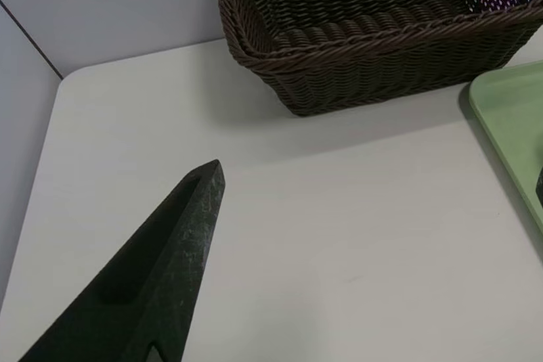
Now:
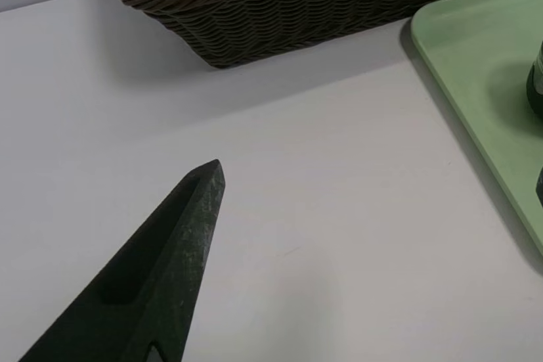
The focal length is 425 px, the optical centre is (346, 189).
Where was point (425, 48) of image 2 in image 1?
[481, 111]
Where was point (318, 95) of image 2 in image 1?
[384, 145]
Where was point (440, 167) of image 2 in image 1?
[489, 217]
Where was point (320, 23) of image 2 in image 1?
[390, 85]
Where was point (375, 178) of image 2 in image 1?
[431, 221]
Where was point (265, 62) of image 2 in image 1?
[339, 114]
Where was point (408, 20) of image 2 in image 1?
[466, 84]
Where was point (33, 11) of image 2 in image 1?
[149, 59]
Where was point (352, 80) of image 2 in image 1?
[415, 134]
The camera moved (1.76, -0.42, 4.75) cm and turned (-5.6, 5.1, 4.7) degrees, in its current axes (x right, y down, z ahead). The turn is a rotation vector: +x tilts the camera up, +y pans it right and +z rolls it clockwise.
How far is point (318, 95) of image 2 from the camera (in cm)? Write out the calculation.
In image 1: (384, 145)
Lens distortion: small
Without the rotation = (384, 145) rotated by (5.6, -5.1, -4.7) degrees = (341, 101)
Disparity in x = 341 - 318 = 23 px
Pixels from centre = 341 - 346 = -5 px
Depth = (focal length × move right - pixels from centre × move ahead) / disparity = (425 × 1.76 - (-5) × 4.75) / 23 = (748 - (-23.75)) / 23 = 771.75 / 23 = 33.6 cm
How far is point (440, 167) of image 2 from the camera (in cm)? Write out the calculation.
In image 1: (489, 217)
Lens distortion: small
Without the rotation = (489, 217) rotated by (5.6, -5.1, -4.7) degrees = (448, 165)
Disparity in x = 448 - 440 = 8 px, too small to triangulate
Depth by eye ≈ 30.3 cm
